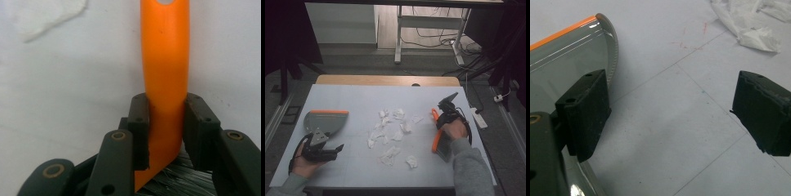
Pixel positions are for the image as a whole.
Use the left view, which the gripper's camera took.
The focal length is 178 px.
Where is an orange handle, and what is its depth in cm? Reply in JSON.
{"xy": [165, 53], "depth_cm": 7.9}
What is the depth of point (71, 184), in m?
0.056
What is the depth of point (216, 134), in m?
0.073
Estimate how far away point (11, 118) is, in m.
0.128
